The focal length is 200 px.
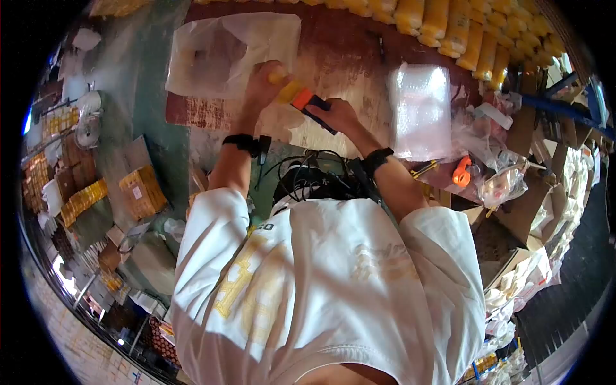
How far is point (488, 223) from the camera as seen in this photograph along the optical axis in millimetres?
1246

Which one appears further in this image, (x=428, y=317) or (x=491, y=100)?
(x=491, y=100)

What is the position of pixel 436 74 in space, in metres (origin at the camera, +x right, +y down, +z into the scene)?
(0.389, -0.418, 0.488)

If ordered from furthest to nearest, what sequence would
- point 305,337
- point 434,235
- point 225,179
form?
point 225,179, point 434,235, point 305,337

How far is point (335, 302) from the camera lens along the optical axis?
7.89 inches

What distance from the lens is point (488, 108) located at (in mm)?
561

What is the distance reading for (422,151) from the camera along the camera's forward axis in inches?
24.41

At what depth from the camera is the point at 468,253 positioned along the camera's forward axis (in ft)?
0.865

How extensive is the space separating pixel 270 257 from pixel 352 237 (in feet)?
0.413

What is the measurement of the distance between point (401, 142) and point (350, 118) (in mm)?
243

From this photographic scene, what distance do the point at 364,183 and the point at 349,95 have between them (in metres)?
0.376

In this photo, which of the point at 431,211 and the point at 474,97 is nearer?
the point at 431,211

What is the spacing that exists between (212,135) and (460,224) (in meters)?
1.611

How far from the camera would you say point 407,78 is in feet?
1.674

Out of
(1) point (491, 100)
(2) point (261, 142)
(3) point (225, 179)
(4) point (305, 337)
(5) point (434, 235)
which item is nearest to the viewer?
(4) point (305, 337)

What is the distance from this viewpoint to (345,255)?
0.870ft

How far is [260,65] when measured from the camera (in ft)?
1.298

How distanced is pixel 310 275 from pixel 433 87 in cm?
67.3

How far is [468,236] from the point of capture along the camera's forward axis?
295 mm

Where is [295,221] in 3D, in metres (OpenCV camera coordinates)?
(-0.052, 0.047, 0.393)

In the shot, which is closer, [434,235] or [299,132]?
[434,235]

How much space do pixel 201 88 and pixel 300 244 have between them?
64.6 centimetres

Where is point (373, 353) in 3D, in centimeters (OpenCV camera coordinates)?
(4.9, 14.8, 14.2)
